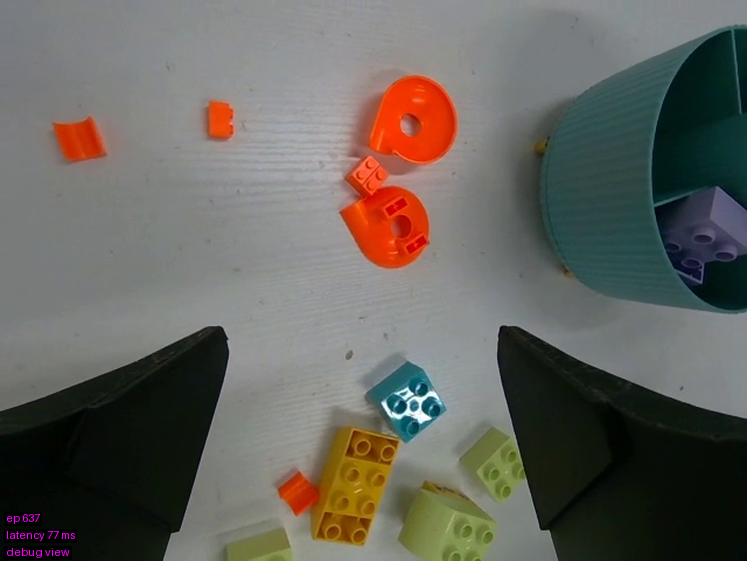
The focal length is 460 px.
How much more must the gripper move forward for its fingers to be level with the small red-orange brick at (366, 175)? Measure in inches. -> 4.8 inches
